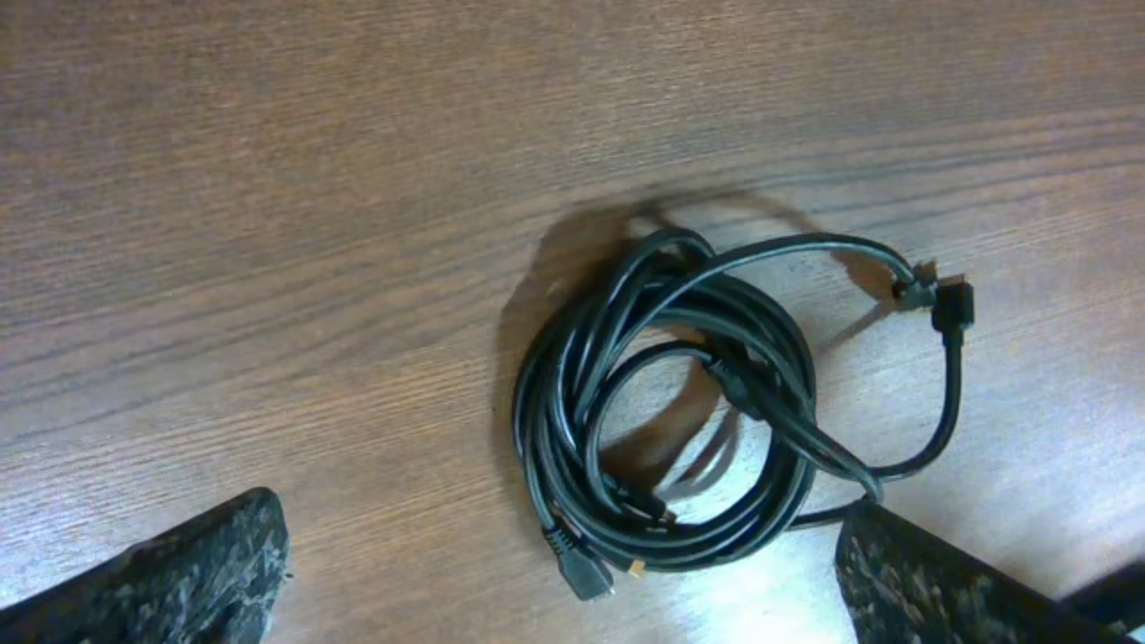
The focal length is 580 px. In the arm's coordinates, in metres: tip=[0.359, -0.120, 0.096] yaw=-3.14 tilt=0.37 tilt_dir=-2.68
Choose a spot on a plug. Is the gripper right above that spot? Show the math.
Plug: at (585, 573)
Spot straight below the gripper: (463, 332)
Gap right in the image ≈ 0.041 m
Gap up in the image ≈ -0.099 m
Image right, in the arm's axes = (cos(yaw), sin(yaw)) = (cos(-3.14), sin(-3.14)) = (-1.000, -0.002)
Image up, in the arm's axes = (-sin(yaw), cos(yaw)) = (0.002, -1.000)
Move = gap right × image right + gap up × image up = 0.041 × (-1.000, -0.002) + (-0.099) × (0.002, -1.000) = (-0.041, 0.099) m
New position = tip + move = (0.359, -0.120) + (-0.041, 0.099) = (0.318, -0.021) m
Length of the move = √((-0.041)² + 0.099²) = 0.107 m
Lined up (within 0.02 m)? 0.107 ≥ 0.02, so no
